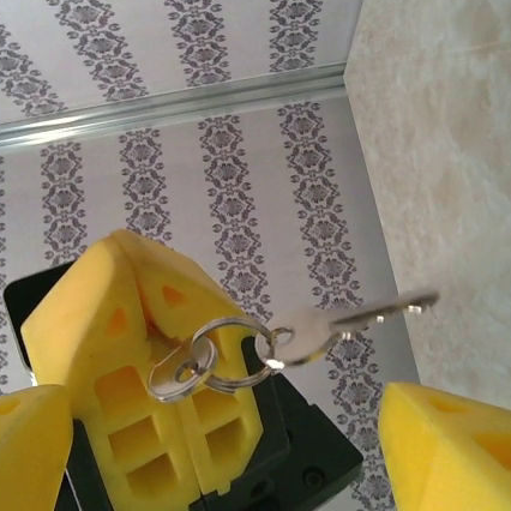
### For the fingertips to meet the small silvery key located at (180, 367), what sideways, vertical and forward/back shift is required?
1.0 cm left, 0.1 cm up, 1.0 cm forward

